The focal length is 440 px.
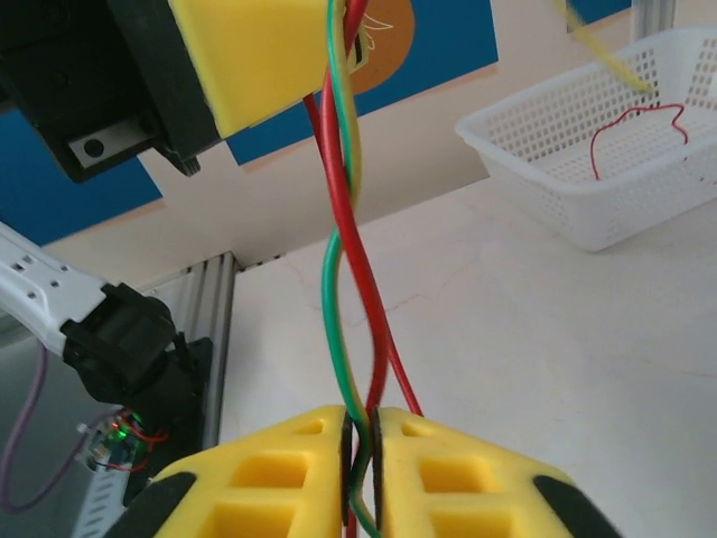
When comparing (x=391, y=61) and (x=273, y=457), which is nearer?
(x=273, y=457)

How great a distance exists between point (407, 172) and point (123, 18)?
24.18 inches

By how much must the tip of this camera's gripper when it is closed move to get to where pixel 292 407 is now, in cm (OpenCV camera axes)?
(-6.2, 9.9, 32.9)

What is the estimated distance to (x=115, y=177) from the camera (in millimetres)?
626

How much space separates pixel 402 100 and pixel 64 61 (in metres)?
0.57

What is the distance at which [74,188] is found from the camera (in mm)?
623

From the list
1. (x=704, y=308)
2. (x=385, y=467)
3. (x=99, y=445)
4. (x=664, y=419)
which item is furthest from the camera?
(x=99, y=445)

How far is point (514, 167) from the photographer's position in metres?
0.44

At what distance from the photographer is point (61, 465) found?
464 millimetres

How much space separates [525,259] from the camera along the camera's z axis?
478 millimetres

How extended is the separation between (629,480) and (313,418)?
0.960 feet

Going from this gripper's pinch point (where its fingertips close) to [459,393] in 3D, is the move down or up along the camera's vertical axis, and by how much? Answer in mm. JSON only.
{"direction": "down", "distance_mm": 73}

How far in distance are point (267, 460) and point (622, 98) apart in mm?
694

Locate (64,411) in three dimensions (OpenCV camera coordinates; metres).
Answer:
(-0.357, 0.175, 0.534)

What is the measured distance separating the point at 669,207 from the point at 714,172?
1.80 inches

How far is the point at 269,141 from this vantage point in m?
0.64

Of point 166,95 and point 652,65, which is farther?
point 652,65

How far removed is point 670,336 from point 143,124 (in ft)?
1.30

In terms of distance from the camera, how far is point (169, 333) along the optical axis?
40.9 centimetres

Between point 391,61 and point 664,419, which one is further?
point 391,61

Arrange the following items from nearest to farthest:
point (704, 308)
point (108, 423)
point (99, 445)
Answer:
point (704, 308), point (99, 445), point (108, 423)

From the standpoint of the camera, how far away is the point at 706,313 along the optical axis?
1.168 feet

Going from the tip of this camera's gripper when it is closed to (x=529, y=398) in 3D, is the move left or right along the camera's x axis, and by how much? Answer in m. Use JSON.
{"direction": "right", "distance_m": 0.137}

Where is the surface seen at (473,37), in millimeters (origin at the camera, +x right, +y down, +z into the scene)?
(164, -324, 612)

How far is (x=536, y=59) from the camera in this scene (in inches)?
25.43

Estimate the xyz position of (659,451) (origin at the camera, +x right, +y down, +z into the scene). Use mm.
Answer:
(202, 121, 290)

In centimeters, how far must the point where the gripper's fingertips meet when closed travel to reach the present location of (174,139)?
9.7
